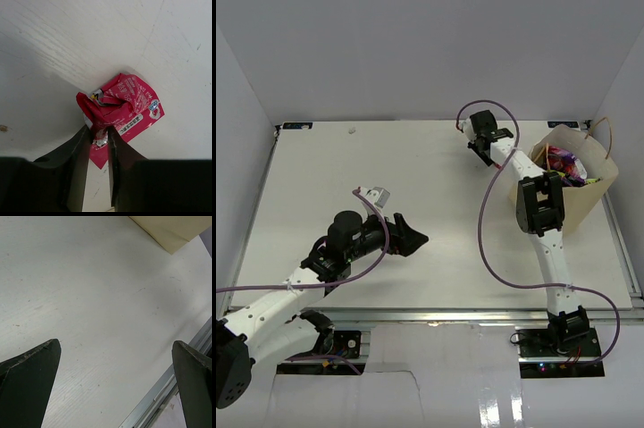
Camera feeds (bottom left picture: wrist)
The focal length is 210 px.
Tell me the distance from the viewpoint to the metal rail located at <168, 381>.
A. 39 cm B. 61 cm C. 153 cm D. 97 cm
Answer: A.
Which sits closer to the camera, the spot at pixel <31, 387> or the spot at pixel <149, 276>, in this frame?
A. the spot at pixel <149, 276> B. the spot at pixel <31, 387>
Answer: B.
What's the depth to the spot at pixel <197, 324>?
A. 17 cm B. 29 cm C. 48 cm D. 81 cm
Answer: C.
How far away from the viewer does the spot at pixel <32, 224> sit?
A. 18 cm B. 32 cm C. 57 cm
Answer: B.
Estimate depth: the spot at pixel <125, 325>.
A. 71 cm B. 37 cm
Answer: B.
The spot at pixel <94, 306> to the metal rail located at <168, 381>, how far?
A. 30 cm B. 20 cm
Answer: B.
